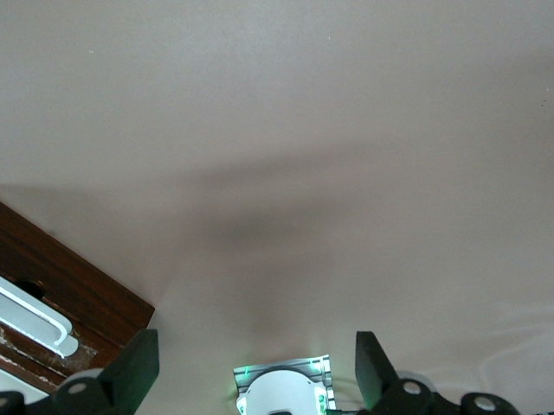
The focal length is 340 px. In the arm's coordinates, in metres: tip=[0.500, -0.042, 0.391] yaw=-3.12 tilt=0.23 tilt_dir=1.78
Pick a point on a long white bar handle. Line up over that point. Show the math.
Long white bar handle: pixel (39, 317)
Going straight down, the gripper lands at: (258, 150)
Error right in the picture ≈ -0.290 m
Error up in the picture ≈ -0.182 m
Picture right, in the arm's axes = (cos(yaw), sin(yaw)) = (cos(-3.12), sin(-3.12)) = (-1.000, -0.022)
Picture up, in the arm's axes = (-sin(yaw), cos(yaw)) = (0.022, -1.000)
Move = error right × picture right + error up × picture up = -0.290 × (-1.000, -0.022) + (-0.182) × (0.022, -1.000) = (0.286, 0.188) m
Goal = tip + move = (0.500, -0.042) + (0.286, 0.188) = (0.786, 0.146) m
Length of the move = √(0.286² + 0.188²) = 0.342 m
Lined up already (within 0.02 m)? 0.342 ≥ 0.02, so no
